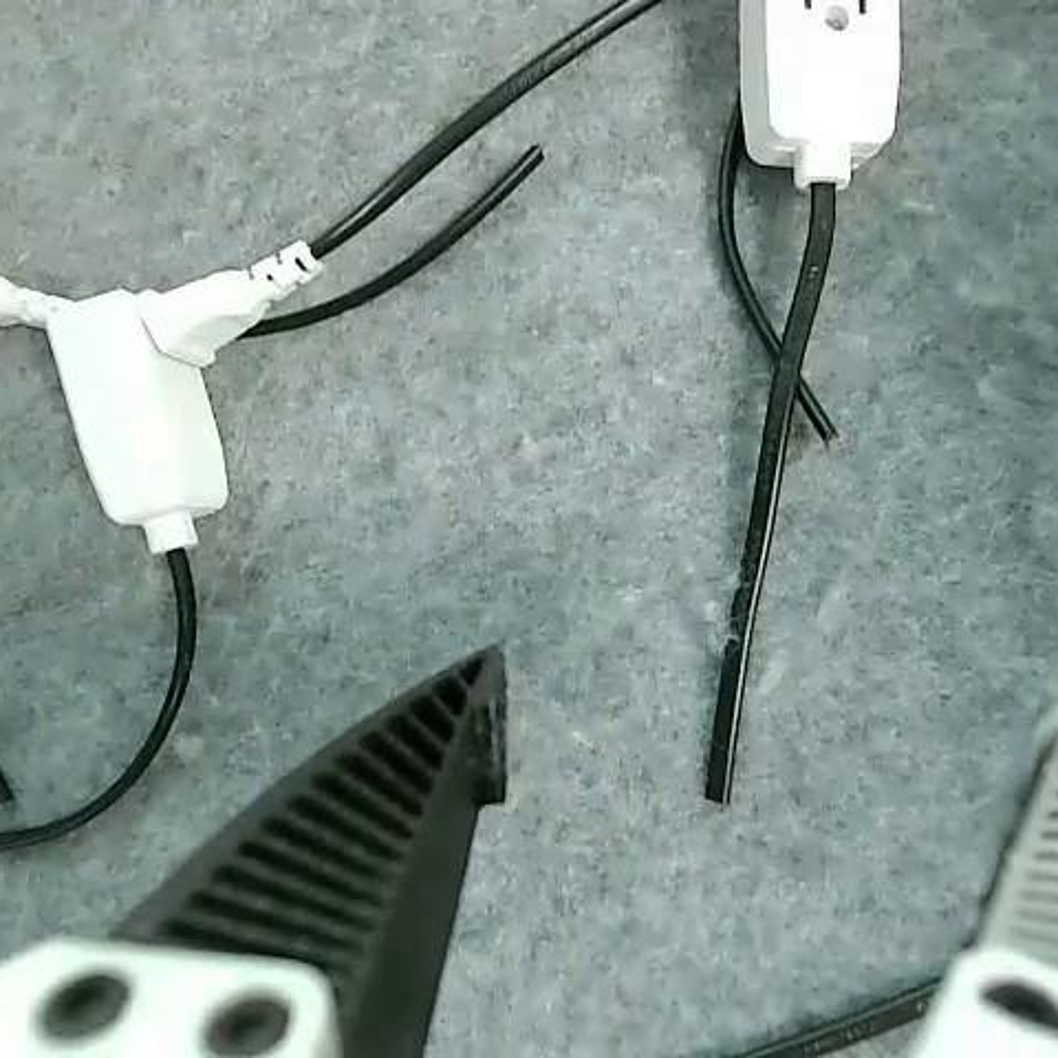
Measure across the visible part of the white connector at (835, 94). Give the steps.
Real span: about 3.1 cm
Edges: (741, 94), (898, 94)
Span in the image = 898 - 741 = 157 px
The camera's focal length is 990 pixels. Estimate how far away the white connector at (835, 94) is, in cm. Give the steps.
Depth = focal length * real span / span in the image = 990 * 3.1 / 157 = 19.5 cm
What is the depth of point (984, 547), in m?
0.20
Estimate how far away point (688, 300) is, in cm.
21.9
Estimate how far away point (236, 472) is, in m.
0.23
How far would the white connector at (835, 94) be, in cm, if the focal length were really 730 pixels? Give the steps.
Depth = focal length * real span / span in the image = 730 * 3.1 / 157 = 14.4 cm
